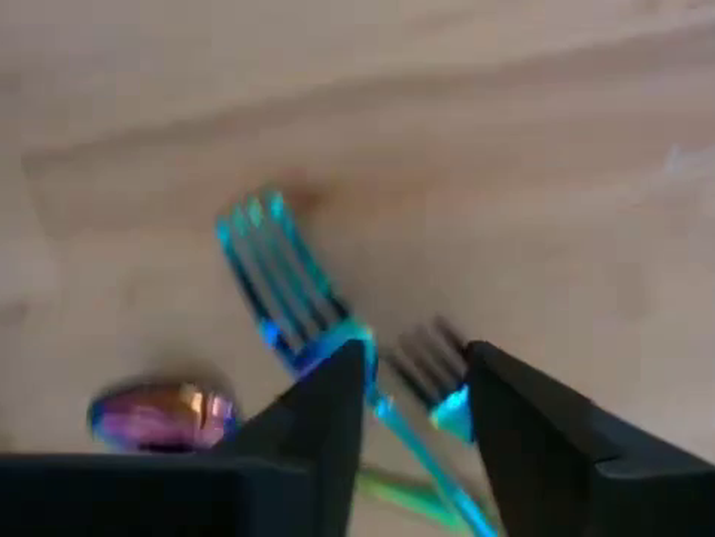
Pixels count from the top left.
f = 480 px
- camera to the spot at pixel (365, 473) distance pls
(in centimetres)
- 16.5 cm.
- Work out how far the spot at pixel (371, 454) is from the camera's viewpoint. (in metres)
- 0.164 m.
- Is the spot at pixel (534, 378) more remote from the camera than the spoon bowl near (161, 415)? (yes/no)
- No.
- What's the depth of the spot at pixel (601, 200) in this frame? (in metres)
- 0.146 m.
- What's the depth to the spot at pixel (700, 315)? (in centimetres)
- 15.1 cm.
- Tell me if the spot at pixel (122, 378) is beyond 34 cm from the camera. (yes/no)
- No.
